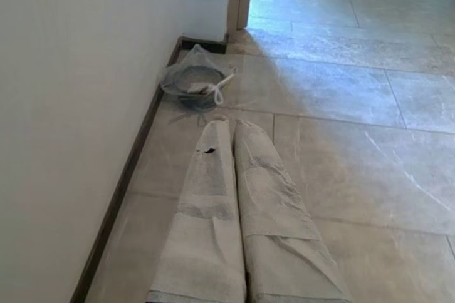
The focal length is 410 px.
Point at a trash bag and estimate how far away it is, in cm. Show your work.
Location: (195, 79)
Opposite edges: (176, 64), (223, 101)
Size in the image = √((223 − 176)² + (101 − 64)²) = 60 px
Real size ≈ 19.3 cm
Distance from the camera = focal length × real size / size in the image = 410 × 19.3 / 60 = 131.9 cm
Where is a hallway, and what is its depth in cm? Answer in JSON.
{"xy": [432, 140], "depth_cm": 121.4}
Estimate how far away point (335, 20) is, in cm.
186.5
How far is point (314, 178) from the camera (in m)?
1.081
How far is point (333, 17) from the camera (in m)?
1.890
